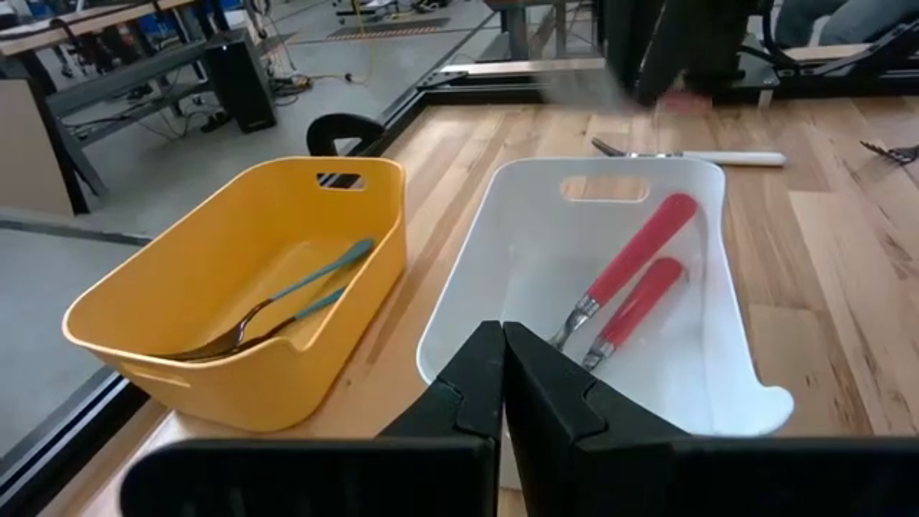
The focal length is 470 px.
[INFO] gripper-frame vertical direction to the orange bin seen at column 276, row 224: down
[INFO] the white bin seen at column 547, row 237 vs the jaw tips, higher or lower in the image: higher
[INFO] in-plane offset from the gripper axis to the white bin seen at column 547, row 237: right by 0.051 meters / down by 0.044 meters
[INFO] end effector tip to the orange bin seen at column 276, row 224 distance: 0.336 meters
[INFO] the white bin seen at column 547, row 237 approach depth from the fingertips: 0.230 meters
